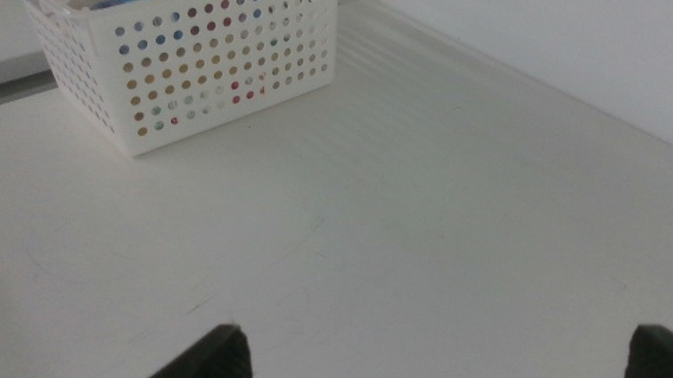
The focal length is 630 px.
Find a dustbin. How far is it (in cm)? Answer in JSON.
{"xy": [187, 53], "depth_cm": 55.1}
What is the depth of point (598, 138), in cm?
64.8
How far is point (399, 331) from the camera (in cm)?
44.6
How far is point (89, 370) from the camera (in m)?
0.41
